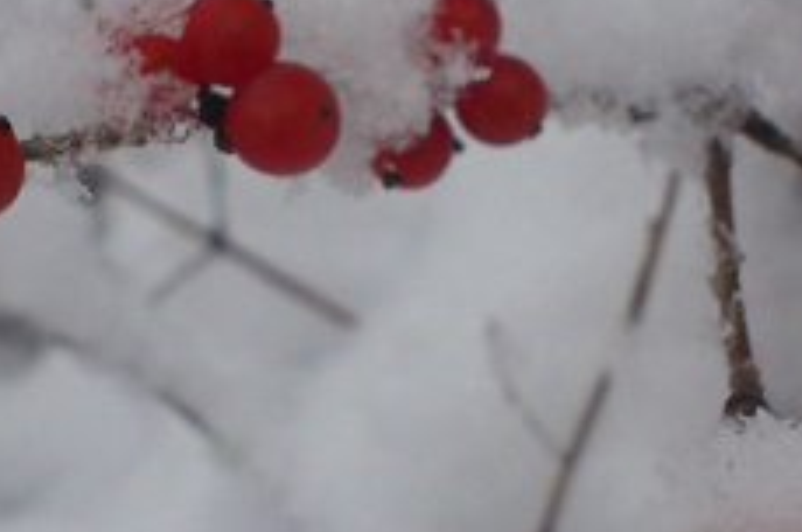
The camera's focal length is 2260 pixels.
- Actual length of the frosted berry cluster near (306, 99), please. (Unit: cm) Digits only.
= 2.9
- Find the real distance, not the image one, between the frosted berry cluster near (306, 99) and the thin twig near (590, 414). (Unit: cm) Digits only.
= 7.9
